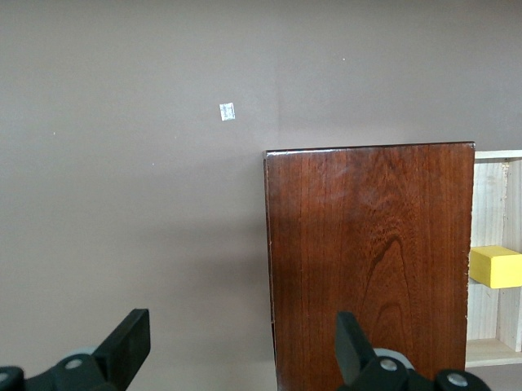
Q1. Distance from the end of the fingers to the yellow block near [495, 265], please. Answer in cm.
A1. 44.9

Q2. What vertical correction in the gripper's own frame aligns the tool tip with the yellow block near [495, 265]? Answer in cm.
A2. 5.8 down

